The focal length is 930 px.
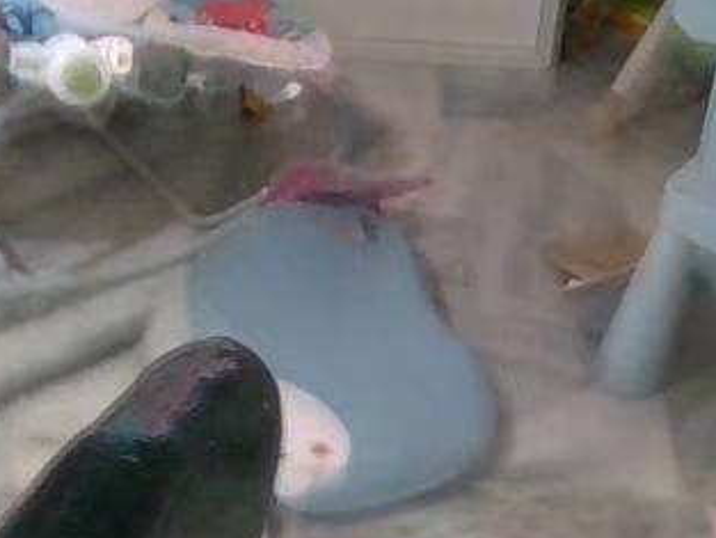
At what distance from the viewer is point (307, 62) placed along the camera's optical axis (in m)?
1.21

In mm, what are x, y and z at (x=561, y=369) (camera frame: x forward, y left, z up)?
(1078, -242, -119)

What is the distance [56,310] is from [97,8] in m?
0.44

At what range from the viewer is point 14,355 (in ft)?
3.67

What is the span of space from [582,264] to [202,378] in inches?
45.49

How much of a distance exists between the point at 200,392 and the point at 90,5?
1.35m

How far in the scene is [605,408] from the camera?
1029 mm

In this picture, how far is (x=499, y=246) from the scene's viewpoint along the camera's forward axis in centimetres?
125.3

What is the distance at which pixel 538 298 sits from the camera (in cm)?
117.3

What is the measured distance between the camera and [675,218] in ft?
2.91

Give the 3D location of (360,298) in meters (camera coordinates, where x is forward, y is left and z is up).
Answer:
(1.069, -0.005, -0.035)

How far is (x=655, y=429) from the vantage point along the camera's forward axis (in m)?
1.00

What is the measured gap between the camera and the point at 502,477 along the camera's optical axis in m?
0.96

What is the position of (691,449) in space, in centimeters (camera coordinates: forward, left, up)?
(98.1, -37.1, -20.0)

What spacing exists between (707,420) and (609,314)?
182 mm

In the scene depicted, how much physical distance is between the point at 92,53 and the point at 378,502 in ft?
1.81

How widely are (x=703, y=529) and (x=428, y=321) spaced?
37.2 cm

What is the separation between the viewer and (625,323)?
3.277ft
